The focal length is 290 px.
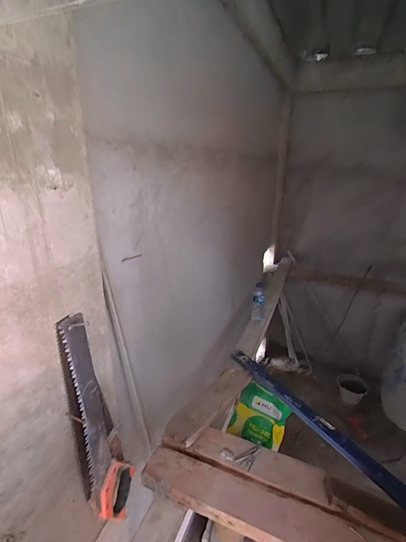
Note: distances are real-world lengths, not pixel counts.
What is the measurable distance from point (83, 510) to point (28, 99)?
0.840 m

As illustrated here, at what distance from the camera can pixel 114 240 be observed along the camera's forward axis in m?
0.712

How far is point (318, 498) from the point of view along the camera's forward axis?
2.391ft

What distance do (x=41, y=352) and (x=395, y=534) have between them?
2.812ft

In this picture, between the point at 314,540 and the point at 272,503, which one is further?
the point at 272,503

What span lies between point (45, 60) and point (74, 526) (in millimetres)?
922

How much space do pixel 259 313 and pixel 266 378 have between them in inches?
19.72

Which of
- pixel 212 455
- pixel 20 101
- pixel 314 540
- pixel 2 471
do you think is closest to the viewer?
pixel 20 101

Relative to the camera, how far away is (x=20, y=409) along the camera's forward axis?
470 mm

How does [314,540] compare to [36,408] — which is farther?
[314,540]

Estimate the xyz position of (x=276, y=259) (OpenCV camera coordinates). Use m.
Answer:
(0.695, -0.111, 2.713)

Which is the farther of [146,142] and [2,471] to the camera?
[146,142]

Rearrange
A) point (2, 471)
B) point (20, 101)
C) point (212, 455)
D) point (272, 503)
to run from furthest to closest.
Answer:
point (212, 455) → point (272, 503) → point (2, 471) → point (20, 101)

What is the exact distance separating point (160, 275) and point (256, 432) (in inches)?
55.49

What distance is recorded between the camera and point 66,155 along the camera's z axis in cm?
49.4

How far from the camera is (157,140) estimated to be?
800mm

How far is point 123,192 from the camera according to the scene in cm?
70.8

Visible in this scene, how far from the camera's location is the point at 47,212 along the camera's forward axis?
0.472 metres

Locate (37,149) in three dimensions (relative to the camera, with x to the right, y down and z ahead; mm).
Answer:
(-255, -187, 440)

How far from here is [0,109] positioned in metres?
0.384

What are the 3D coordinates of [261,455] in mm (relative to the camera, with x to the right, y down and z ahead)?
(166, 521, 807)

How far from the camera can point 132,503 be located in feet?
3.179

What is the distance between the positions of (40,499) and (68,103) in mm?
729
